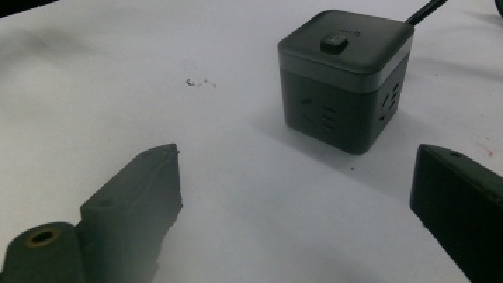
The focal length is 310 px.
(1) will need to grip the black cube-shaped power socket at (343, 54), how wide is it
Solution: 2.8 inches
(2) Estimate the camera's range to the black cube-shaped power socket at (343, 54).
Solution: 6.0 inches
